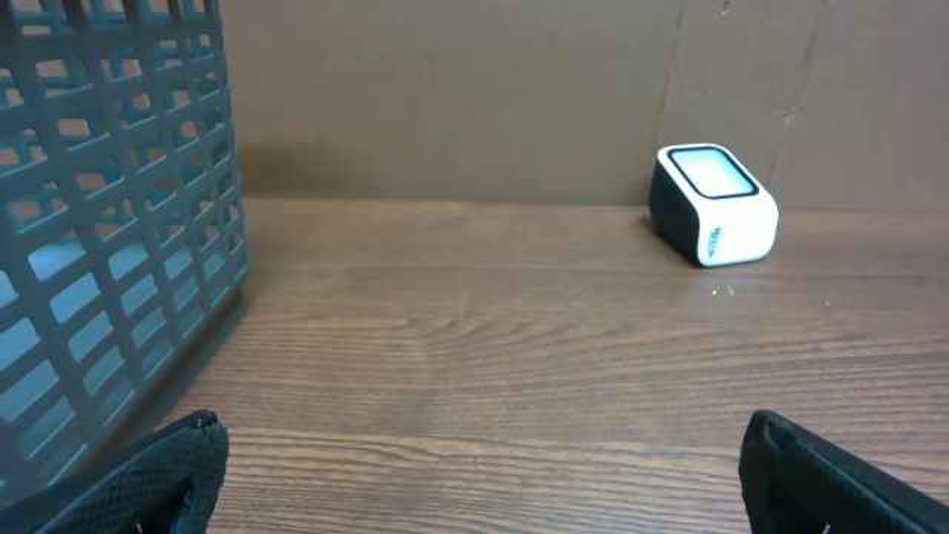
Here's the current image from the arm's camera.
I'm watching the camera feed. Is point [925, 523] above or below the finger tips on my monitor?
below
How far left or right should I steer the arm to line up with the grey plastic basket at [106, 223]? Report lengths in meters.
left 0.188
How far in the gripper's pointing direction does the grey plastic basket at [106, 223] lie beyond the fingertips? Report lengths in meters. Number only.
0.156
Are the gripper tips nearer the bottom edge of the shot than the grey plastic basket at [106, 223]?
yes
